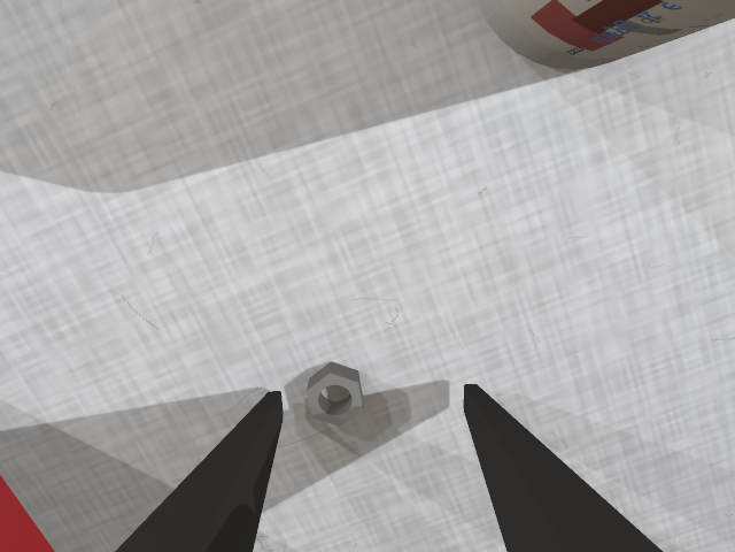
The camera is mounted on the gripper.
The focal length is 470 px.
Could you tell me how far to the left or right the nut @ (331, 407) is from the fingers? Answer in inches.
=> 0.5 inches left, approximately.
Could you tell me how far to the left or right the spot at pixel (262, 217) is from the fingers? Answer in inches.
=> 1.3 inches left, approximately.
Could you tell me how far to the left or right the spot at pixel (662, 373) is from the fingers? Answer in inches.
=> 3.7 inches right, approximately.
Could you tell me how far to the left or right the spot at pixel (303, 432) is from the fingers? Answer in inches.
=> 0.9 inches left, approximately.
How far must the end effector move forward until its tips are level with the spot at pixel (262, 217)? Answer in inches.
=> 0.2 inches.
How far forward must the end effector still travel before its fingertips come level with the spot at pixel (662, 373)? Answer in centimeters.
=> 0.8 centimeters forward.
